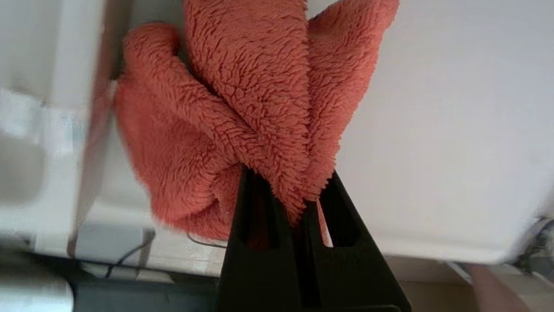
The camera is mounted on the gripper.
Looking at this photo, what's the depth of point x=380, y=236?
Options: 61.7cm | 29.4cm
29.4cm

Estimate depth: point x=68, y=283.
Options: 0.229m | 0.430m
0.229m

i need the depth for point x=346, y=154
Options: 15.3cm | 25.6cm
25.6cm

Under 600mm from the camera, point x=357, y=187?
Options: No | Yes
Yes

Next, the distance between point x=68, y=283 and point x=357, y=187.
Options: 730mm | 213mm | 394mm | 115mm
213mm

